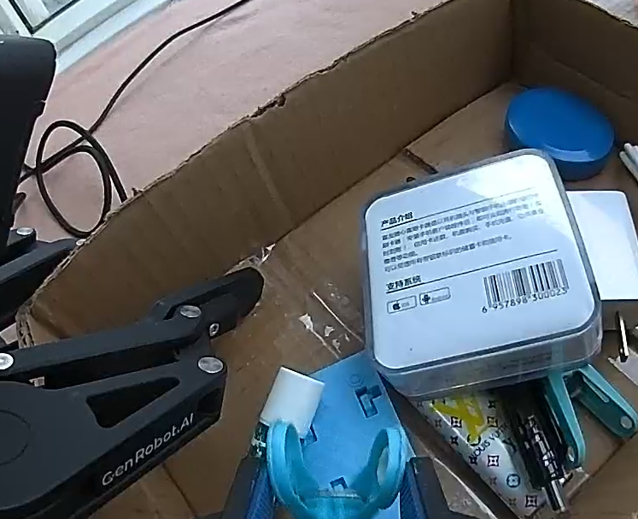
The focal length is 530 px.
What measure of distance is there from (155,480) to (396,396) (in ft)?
0.298

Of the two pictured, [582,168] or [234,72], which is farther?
[234,72]

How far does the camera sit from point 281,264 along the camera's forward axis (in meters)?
0.220

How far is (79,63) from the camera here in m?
0.385

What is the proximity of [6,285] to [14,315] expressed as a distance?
14 mm

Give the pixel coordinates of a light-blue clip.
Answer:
(332, 488)

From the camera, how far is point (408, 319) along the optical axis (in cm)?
15.1

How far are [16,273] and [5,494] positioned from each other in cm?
9.9

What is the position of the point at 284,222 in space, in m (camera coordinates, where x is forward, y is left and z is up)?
(0.225, 0.015, 0.016)

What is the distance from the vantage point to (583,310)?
12.8 cm

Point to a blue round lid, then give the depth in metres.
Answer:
[558,133], 0.206 metres

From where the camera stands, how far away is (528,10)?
21.8 centimetres

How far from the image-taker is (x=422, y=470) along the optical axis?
0.106 m

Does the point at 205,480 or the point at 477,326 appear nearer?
the point at 477,326

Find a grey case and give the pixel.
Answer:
(477,283)

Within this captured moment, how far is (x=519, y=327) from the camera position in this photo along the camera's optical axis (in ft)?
0.439

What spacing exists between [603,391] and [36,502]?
162 millimetres

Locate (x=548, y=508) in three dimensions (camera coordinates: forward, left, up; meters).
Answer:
(0.136, -0.070, -0.073)

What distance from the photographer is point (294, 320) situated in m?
0.204

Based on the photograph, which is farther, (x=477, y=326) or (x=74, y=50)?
(x=74, y=50)

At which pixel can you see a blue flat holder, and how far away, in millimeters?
(358, 403), 166 millimeters
